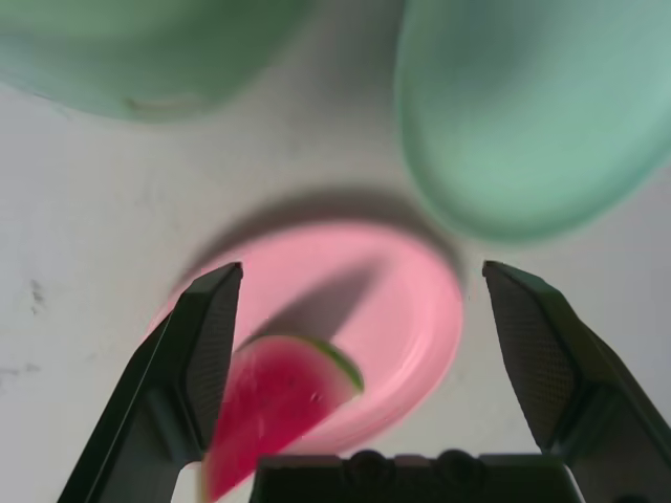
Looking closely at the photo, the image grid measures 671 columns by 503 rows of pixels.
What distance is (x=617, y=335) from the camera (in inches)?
14.25

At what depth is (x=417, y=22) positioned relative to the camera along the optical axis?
0.185m

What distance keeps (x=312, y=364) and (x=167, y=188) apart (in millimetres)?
129

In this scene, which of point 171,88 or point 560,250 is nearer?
point 171,88

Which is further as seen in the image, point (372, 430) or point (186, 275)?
point (372, 430)

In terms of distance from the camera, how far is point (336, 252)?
230 mm

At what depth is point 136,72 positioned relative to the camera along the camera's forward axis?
0.169 metres

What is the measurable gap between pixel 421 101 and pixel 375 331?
152mm

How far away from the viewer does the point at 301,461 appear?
0.205ft

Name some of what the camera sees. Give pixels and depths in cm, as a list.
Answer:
- red watermelon wedge (274, 403): 22.9 cm

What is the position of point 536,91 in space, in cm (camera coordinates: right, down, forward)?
(10.7, -8.2, 21.3)

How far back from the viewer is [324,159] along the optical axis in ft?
0.694

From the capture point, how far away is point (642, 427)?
0.065 meters

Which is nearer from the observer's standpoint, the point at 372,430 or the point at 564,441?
the point at 564,441

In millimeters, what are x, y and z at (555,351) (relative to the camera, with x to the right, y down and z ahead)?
(45, 20, 83)

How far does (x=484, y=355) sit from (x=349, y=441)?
128 mm

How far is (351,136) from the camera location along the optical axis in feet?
0.685

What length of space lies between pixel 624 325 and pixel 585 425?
0.350 metres
